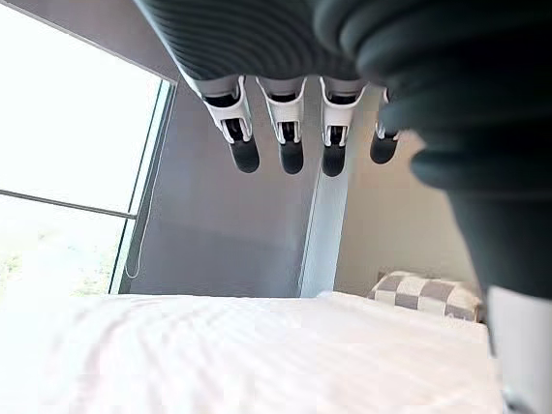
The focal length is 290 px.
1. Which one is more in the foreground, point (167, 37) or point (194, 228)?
Point (167, 37) is nearer.
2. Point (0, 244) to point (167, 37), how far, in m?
It comes to 1.9 meters.
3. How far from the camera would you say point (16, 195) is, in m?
Roughly 1.5 meters.
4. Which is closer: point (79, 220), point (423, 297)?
Point (423, 297) is closest.
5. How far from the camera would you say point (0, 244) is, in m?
Roughly 1.5 meters.
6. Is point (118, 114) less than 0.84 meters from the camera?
No
